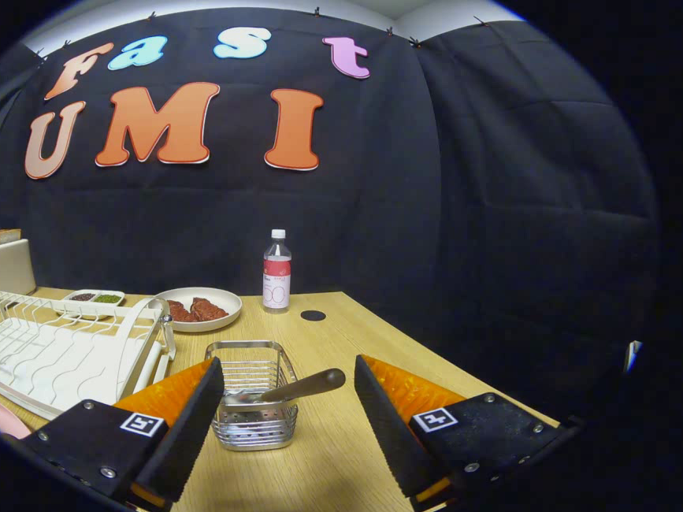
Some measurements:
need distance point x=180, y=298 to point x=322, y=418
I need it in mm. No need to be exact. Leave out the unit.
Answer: 438
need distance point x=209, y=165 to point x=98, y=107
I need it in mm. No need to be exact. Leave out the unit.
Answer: 461
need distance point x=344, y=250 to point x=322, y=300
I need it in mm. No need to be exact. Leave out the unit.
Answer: 203
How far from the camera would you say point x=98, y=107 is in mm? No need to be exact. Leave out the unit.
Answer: 353
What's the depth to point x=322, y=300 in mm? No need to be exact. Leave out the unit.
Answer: 635
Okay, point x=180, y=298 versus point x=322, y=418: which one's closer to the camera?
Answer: point x=322, y=418
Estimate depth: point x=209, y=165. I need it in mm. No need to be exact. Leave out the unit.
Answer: 559
